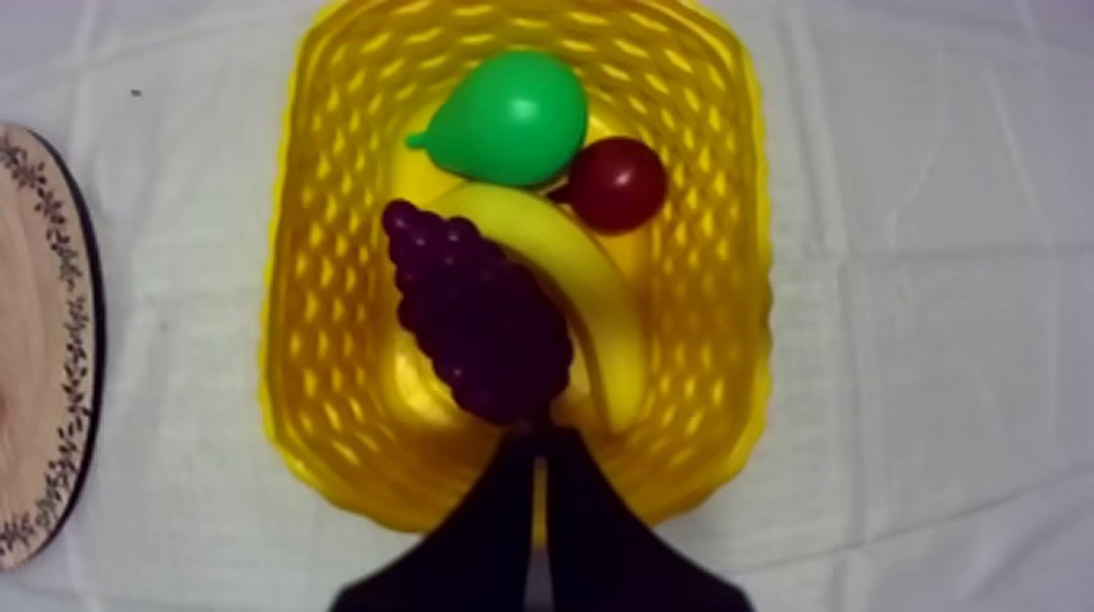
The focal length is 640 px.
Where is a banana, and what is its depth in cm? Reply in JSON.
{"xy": [518, 220], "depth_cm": 28.6}
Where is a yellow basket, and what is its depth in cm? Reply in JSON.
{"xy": [373, 437], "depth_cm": 24.0}
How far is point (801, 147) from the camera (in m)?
0.339
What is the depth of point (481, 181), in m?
0.294
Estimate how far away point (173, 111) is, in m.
0.310
